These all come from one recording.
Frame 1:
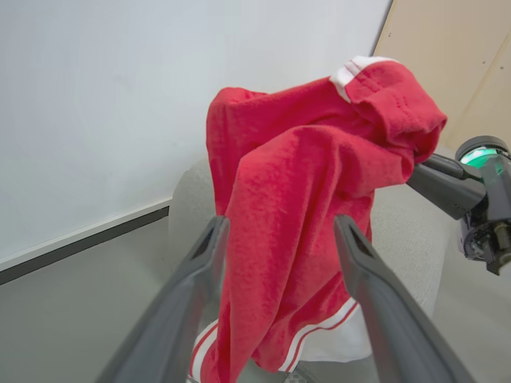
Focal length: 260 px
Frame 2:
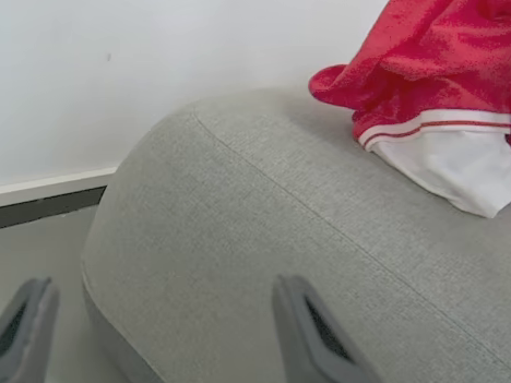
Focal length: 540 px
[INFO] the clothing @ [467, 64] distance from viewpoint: 451 mm
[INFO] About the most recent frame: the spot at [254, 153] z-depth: 463 mm
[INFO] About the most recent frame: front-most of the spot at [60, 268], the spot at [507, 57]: The spot at [507, 57]
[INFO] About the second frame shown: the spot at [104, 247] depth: 507 mm
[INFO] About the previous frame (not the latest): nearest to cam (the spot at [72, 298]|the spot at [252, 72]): The spot at [72, 298]
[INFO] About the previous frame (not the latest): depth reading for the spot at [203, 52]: 729 mm
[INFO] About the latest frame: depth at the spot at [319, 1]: 1030 mm
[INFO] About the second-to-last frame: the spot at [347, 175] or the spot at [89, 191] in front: The spot at [347, 175]
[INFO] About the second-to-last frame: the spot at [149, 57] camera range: 630 mm
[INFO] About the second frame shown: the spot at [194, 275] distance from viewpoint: 450 mm
